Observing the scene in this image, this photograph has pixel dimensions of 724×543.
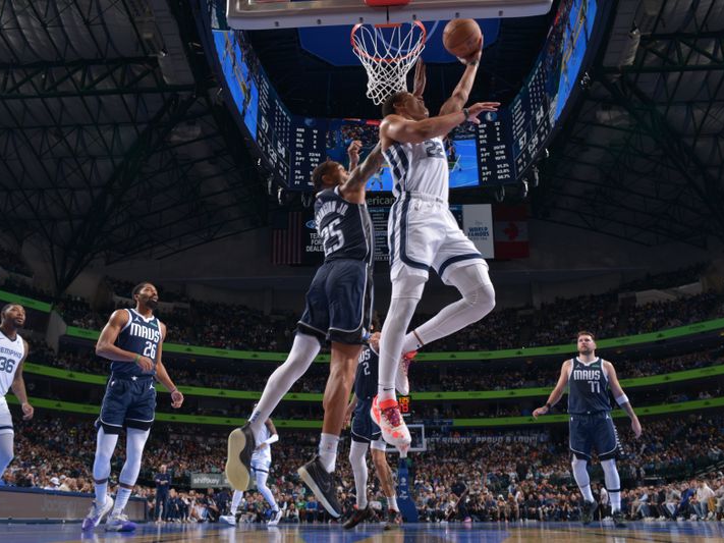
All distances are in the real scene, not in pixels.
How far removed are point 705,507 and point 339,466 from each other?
55.9ft

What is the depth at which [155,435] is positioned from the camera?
35.7m

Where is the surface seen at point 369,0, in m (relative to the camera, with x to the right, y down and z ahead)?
(0.07, -2.50, 6.21)

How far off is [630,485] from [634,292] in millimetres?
14845

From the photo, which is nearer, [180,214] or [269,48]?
[269,48]

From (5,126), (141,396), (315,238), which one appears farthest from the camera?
(315,238)

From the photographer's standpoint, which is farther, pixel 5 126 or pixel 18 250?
pixel 18 250

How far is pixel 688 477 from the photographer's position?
2617 cm

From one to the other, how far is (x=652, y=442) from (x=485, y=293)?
1181 inches

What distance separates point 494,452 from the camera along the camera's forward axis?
33599mm

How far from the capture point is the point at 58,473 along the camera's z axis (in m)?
23.5

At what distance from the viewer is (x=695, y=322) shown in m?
33.7

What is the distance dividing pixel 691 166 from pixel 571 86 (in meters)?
14.5

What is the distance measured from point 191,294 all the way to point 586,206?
23569 mm

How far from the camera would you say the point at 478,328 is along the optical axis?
40779mm

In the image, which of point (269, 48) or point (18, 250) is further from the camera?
point (18, 250)

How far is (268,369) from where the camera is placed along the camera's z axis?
3964 cm

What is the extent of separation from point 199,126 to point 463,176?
11102 millimetres

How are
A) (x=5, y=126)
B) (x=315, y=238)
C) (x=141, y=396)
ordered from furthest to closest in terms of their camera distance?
(x=315, y=238)
(x=5, y=126)
(x=141, y=396)

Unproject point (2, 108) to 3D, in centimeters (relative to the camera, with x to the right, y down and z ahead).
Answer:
(-1368, -620, 2587)

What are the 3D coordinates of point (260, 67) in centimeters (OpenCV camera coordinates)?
(-339, -679, 2249)

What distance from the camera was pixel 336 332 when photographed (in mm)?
4547

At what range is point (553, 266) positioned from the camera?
129 feet
